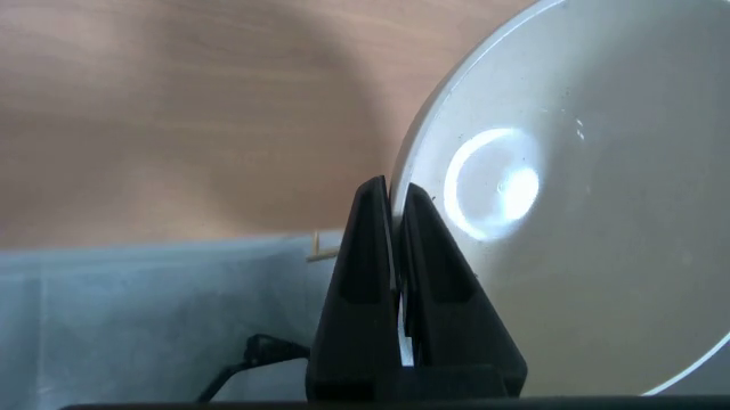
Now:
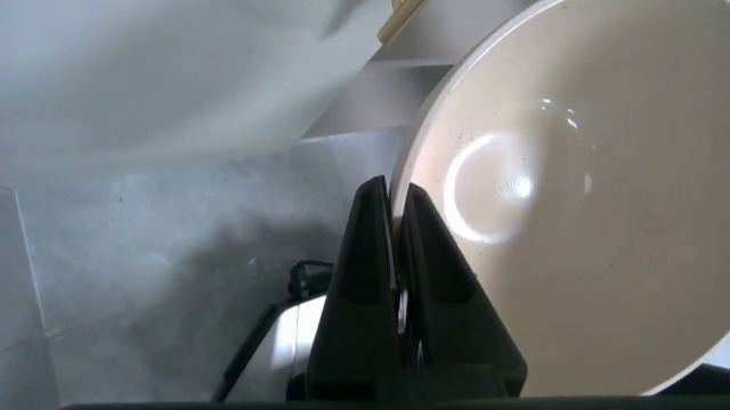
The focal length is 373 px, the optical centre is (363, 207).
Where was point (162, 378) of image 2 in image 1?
out of view
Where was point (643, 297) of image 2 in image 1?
out of view
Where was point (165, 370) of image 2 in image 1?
out of view
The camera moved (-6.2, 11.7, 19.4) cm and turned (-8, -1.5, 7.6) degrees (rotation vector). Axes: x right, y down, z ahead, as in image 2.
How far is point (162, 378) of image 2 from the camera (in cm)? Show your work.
Same point in image 1: out of view, so can't triangulate
Estimated depth ≈ 67.3 cm
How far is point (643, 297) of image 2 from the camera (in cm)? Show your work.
Same point in image 1: out of view, so can't triangulate
Estimated depth ≈ 15.1 cm
